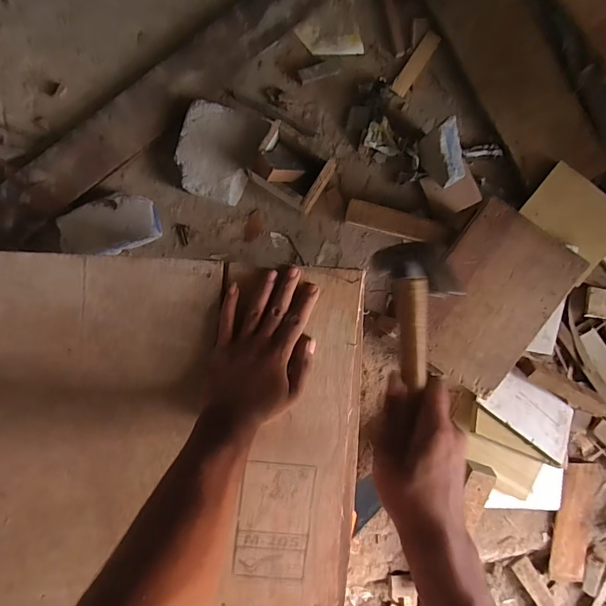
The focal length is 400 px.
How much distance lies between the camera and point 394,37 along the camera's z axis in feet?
3.181

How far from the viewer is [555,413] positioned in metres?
0.962

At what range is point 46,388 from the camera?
1.373 ft

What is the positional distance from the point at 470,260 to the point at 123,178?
0.769 m

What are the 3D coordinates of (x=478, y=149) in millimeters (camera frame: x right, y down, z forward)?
(432, -378, 987)

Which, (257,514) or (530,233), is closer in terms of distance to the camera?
(257,514)

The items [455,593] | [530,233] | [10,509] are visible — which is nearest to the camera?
[455,593]

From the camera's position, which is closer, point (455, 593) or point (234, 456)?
point (455, 593)

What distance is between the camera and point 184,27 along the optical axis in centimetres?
93.8

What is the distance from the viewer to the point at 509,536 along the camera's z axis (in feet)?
3.282

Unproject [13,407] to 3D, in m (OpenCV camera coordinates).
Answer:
(-0.301, 0.108, 0.417)

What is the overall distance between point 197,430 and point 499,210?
0.654 metres

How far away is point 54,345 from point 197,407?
0.529 ft

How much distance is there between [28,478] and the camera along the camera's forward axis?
1.371 feet

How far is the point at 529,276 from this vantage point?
0.745 m

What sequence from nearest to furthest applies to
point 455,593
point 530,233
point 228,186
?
1. point 455,593
2. point 530,233
3. point 228,186

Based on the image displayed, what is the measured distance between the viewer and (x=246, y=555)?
438 millimetres

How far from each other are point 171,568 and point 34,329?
0.310 meters

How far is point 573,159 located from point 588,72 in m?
0.220

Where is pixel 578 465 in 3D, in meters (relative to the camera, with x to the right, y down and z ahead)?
(0.685, 0.403, 0.998)

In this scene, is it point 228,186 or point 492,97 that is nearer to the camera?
point 228,186

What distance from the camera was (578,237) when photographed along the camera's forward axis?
953 millimetres

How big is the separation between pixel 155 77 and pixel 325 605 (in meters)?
1.016
